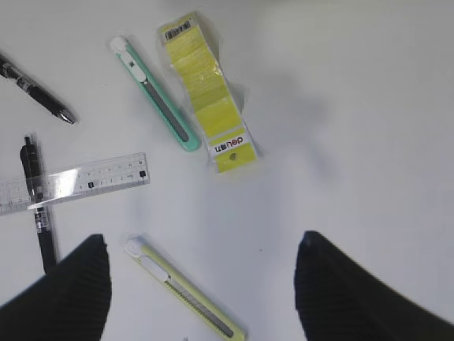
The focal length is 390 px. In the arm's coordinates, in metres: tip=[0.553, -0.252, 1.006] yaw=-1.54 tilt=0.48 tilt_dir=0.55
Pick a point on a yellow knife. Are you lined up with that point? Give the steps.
Yellow knife: at (186, 291)
Going straight down, the gripper lands at: (258, 188)
Offset right in the image ≈ -0.060 m
Offset up in the image ≈ -0.087 m
Image right, in the arm's axes = (cos(yaw), sin(yaw)) = (cos(-1.54), sin(-1.54)) = (0.031, -1.000)
Image up, in the arm's axes = (-sin(yaw), cos(yaw)) = (1.000, 0.031)
Move = offset right × image right + offset up × image up = -0.060 × (0.031, -1.000) + (-0.087) × (1.000, 0.031) = (-0.089, 0.057) m
Target = tip + move = (0.553, -0.252) + (-0.089, 0.057) = (0.464, -0.195) m
Length of the move = √((-0.089)² + 0.057²) = 0.106 m
Lined up (within 0.02 m)? 0.106 ≥ 0.02, so no
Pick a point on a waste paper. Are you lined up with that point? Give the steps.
Waste paper: at (206, 95)
Going straight down, the gripper lands at: (258, 188)
Offset right in the image ≈ -0.045 m
Offset up in the image ≈ 0.081 m
Image right, in the arm's axes = (cos(yaw), sin(yaw)) = (cos(-1.54), sin(-1.54)) = (0.031, -1.000)
Image up, in the arm's axes = (-sin(yaw), cos(yaw)) = (1.000, 0.031)
Move = offset right × image right + offset up × image up = -0.045 × (0.031, -1.000) + 0.081 × (1.000, 0.031) = (0.080, 0.048) m
Target = tip + move = (0.553, -0.252) + (0.080, 0.048) = (0.633, -0.204) m
Length of the move = √(0.080² + 0.048²) = 0.093 m
Lined up (within 0.02 m)? 0.093 ≥ 0.02, so no
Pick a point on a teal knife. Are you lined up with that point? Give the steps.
Teal knife: at (153, 95)
Going straight down, the gripper lands at: (258, 188)
Offset right in the image ≈ -0.093 m
Offset up in the image ≈ 0.084 m
Image right, in the arm's axes = (cos(yaw), sin(yaw)) = (cos(-1.54), sin(-1.54)) = (0.031, -1.000)
Image up, in the arm's axes = (-sin(yaw), cos(yaw)) = (1.000, 0.031)
Move = offset right × image right + offset up × image up = -0.093 × (0.031, -1.000) + 0.084 × (1.000, 0.031) = (0.081, 0.096) m
Target = tip + move = (0.553, -0.252) + (0.081, 0.096) = (0.634, -0.156) m
Length of the move = √(0.081² + 0.096²) = 0.126 m
Lined up (within 0.02 m)? 0.126 ≥ 0.02, so no
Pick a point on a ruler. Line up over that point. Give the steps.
Ruler: at (67, 182)
Going straight down, the gripper lands at: (258, 188)
Offset right in the image ≈ -0.179 m
Offset up in the image ≈ 0.004 m
Image right, in the arm's axes = (cos(yaw), sin(yaw)) = (cos(-1.54), sin(-1.54)) = (0.031, -1.000)
Image up, in the arm's axes = (-sin(yaw), cos(yaw)) = (1.000, 0.031)
Move = offset right × image right + offset up × image up = -0.179 × (0.031, -1.000) + 0.004 × (1.000, 0.031) = (-0.002, 0.179) m
Target = tip + move = (0.553, -0.252) + (-0.002, 0.179) = (0.551, -0.073) m
Length of the move = √((-0.002)² + 0.179²) = 0.179 m
Lined up before the move (within 0.02 m)? 0.179 ≥ 0.02, so no
